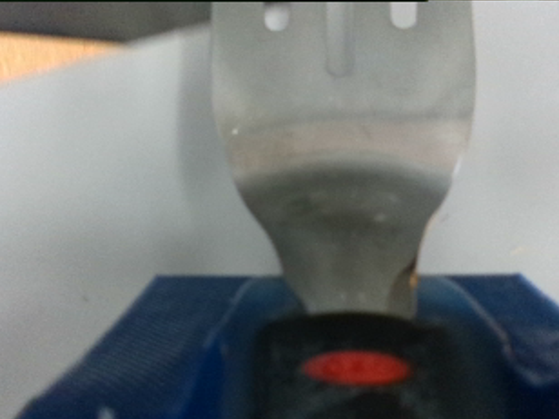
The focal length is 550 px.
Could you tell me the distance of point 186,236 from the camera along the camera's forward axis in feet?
0.411

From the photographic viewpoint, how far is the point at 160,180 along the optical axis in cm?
12.9

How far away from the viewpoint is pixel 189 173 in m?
0.129

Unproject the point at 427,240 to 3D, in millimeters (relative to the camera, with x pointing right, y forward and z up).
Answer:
(33, 124, -7)

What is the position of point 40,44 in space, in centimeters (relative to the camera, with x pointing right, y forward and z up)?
(-5.9, 14.0, 4.1)

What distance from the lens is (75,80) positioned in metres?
0.136

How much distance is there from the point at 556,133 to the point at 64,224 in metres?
0.115

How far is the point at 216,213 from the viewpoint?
12.6cm

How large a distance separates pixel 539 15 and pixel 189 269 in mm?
105

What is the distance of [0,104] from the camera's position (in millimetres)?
135

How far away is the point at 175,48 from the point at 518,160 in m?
0.086

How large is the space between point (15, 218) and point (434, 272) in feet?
0.311

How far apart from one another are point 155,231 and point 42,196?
0.090 feet

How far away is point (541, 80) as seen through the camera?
132 millimetres

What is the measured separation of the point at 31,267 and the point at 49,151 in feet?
0.089

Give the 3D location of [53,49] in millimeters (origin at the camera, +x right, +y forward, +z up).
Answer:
(-56, 139, 39)

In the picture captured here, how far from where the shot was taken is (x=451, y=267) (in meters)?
0.122

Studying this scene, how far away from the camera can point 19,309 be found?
12.3 centimetres
